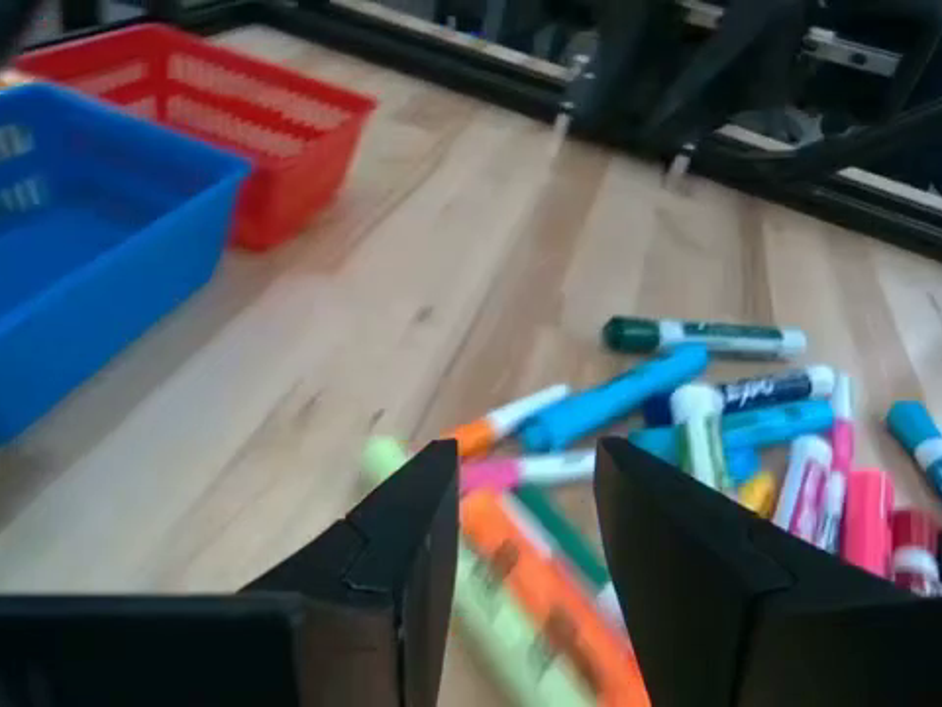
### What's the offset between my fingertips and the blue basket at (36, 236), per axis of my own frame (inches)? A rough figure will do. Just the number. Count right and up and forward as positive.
[-8, 0, 8]

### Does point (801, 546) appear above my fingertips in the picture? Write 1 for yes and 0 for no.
0

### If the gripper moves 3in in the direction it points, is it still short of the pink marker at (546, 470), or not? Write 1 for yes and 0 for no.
1

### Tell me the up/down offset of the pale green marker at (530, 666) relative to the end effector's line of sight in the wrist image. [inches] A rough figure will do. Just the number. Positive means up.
-3

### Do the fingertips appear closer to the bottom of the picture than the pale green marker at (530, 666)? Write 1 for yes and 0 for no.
0

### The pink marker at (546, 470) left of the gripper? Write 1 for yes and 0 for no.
0

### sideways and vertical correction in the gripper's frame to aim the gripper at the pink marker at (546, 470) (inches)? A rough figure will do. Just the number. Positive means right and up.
[1, -3]

